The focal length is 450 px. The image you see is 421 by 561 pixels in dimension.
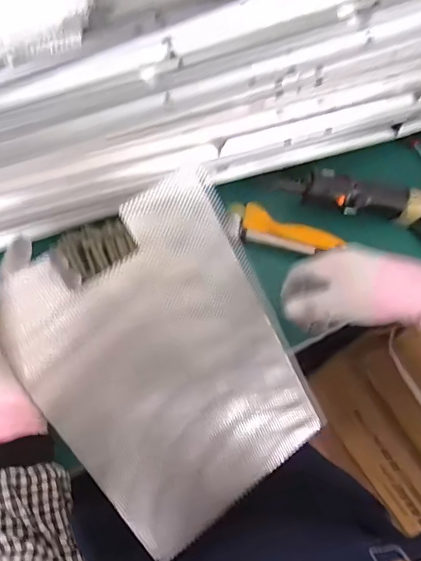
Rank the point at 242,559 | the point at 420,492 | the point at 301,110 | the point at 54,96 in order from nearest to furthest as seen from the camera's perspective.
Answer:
the point at 242,559 → the point at 54,96 → the point at 301,110 → the point at 420,492

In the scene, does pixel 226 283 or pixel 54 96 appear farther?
pixel 226 283

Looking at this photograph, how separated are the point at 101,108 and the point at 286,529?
0.496m

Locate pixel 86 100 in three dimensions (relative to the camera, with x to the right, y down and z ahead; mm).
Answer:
(-137, -190, 516)

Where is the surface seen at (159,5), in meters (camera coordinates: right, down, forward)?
(-0.064, -0.312, 0.583)

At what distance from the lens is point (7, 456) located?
38.6 cm

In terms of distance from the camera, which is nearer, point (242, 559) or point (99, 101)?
point (242, 559)

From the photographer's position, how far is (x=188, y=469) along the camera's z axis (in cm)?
46.8

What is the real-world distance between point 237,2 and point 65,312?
429 millimetres

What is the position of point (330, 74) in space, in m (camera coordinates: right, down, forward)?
(0.137, -0.238, 0.609)

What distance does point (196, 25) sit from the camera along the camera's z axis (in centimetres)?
58.8

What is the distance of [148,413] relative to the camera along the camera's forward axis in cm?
42.8

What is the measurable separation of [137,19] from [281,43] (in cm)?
17.1

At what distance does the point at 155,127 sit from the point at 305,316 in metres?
0.268

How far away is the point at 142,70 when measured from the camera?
552 millimetres

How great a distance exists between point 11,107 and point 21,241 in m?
0.180

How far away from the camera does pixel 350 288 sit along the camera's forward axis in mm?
441

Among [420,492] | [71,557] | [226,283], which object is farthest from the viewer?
[420,492]

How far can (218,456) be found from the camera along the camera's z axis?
480 mm

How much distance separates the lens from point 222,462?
480 mm

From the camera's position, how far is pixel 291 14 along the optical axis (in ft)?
1.976

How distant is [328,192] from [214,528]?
15.99 inches

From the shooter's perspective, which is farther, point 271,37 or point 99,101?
point 271,37
